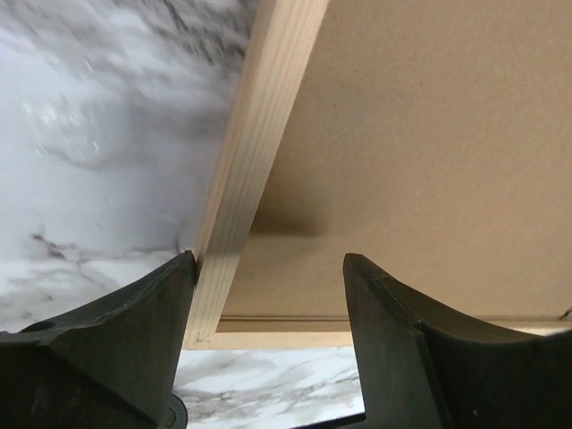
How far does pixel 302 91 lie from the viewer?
0.128 metres

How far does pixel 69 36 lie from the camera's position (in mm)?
102

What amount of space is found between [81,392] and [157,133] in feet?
0.290

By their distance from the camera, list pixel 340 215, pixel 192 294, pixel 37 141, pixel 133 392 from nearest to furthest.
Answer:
1. pixel 133 392
2. pixel 37 141
3. pixel 192 294
4. pixel 340 215

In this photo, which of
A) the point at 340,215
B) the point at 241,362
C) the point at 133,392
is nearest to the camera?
the point at 133,392

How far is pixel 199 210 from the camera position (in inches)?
5.88

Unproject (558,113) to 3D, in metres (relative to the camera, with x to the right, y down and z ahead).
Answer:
(0.126, -0.049, 0.161)

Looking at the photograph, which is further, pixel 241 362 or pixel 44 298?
pixel 241 362

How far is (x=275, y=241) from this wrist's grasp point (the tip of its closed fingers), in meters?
0.016

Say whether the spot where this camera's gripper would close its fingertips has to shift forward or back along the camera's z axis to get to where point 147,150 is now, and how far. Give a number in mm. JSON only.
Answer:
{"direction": "back", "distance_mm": 21}

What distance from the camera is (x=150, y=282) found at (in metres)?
0.105

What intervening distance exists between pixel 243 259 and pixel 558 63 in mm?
160

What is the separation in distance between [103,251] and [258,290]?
0.242 ft

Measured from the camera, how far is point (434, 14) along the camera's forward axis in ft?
0.406

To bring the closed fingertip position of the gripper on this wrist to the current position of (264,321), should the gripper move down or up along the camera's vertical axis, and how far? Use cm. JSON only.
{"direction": "down", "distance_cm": 3.6}

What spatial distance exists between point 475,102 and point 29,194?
18.0cm

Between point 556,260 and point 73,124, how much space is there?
275mm

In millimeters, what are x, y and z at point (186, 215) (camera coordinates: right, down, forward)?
(-43, -1, 149)

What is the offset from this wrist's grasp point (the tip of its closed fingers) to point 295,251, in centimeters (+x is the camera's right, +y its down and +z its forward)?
(1.0, -0.3, 2.0)

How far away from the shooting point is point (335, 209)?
16.2 centimetres

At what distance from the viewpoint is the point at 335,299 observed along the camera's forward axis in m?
0.194

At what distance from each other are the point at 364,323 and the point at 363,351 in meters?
0.010

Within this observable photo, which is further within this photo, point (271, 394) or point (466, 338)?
point (271, 394)

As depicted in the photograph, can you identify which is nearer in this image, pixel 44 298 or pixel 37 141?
pixel 37 141

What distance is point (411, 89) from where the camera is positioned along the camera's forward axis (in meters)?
0.138

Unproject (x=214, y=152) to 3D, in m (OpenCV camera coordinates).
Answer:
(-0.028, -0.026, 0.136)

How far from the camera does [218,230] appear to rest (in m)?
0.135
